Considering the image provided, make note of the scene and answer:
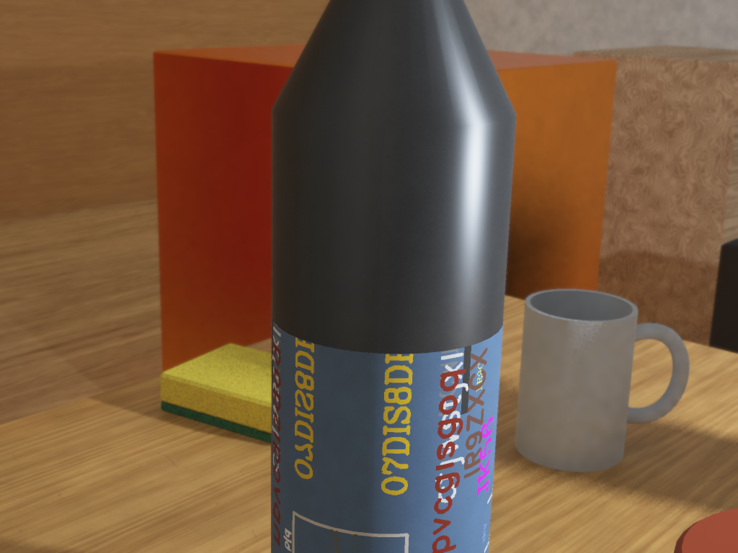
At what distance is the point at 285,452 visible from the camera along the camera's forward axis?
39.1 cm

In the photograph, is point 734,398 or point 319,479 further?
point 734,398

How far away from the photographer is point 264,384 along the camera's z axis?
673 mm

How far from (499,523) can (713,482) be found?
14.2cm

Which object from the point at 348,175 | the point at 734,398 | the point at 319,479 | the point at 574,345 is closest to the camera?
the point at 348,175

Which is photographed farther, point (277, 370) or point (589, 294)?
point (589, 294)

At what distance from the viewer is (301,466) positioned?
0.384 meters

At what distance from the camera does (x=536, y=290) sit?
1.891m

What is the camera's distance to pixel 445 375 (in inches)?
14.43

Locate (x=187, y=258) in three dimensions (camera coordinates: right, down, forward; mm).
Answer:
(-331, -32, 1922)

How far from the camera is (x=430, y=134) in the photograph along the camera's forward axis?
34.0cm

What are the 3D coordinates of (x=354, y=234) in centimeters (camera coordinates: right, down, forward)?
(-0.5, -1.4, 35.0)

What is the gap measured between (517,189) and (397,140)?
1.461 meters

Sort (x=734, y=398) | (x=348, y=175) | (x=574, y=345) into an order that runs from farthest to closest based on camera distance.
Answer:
(x=734, y=398) > (x=574, y=345) > (x=348, y=175)

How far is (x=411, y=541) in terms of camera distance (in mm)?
380

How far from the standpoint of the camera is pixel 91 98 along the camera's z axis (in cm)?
397.7

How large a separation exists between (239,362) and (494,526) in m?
0.228

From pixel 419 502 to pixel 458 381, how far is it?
0.046 metres

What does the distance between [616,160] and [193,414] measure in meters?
2.141

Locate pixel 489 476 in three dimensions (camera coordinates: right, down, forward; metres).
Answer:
(0.046, 0.076, 0.402)

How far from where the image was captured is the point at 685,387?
2.107ft

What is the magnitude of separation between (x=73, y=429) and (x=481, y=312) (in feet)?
1.240
